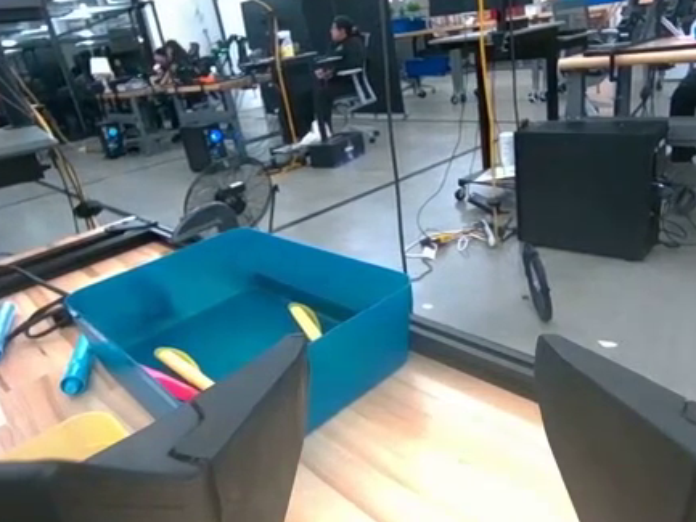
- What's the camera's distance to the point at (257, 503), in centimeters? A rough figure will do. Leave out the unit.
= 7
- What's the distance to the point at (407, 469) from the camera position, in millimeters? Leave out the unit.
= 305
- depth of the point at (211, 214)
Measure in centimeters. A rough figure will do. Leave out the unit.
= 73
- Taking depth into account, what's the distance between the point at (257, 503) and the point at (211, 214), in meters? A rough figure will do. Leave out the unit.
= 0.69
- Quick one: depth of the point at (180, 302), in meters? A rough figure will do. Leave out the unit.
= 0.53
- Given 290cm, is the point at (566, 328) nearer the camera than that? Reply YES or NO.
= YES
